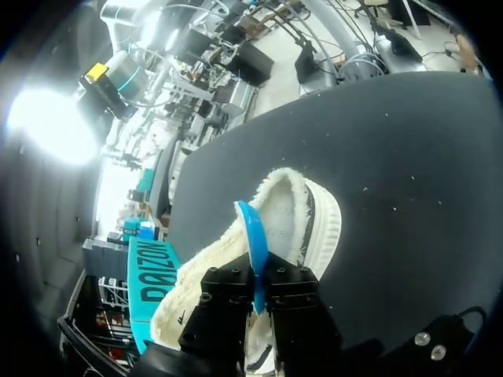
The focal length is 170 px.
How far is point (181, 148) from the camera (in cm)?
112.4
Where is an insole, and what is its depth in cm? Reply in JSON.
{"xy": [253, 236], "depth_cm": 10.5}
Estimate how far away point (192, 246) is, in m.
0.357
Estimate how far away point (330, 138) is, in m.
0.158
